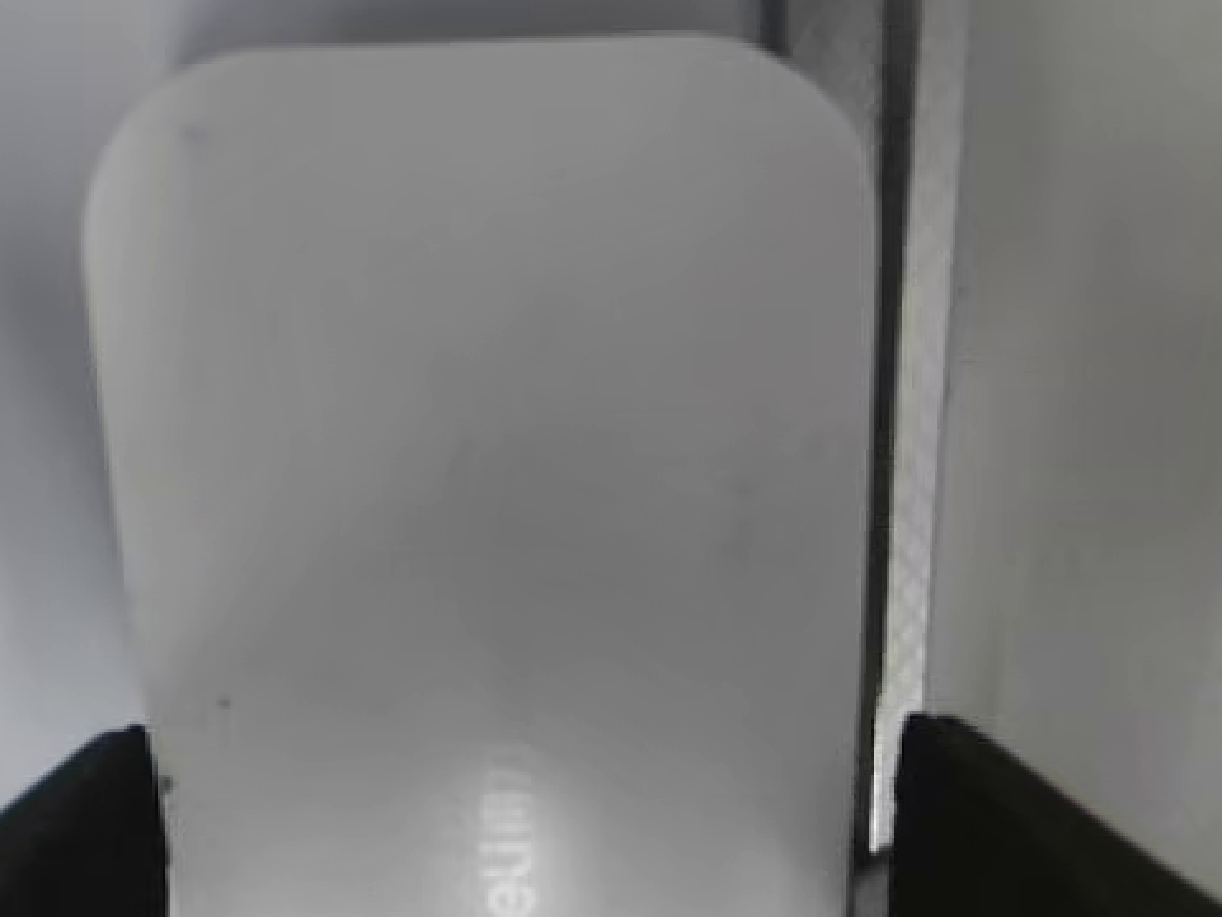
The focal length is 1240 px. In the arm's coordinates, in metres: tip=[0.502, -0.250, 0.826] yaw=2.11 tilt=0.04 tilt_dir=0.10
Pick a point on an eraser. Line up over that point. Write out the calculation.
Eraser: at (519, 796)
Spot straight below the gripper: (524, 806)
Error right in the picture ≈ -0.001 m
Error up in the picture ≈ 0.005 m
Picture right, in the arm's axes = (cos(yaw), sin(yaw)) = (cos(2.11), sin(2.11)) = (-0.513, 0.858)
Picture up, in the arm's axes = (-sin(yaw), cos(yaw)) = (-0.858, -0.513)
Move = error right × picture right + error up × picture up = -0.001 × (-0.513, 0.858) + 0.005 × (-0.858, -0.513) = (-0.004, -0.003) m
Target = tip + move = (0.502, -0.250) + (-0.004, -0.003) = (0.498, -0.253) m
Distance to move = √((-0.004)² + (-0.003)²) = 0.005 m
Lined up to begin with (within 0.02 m)? 0.005 < 0.02, so yes
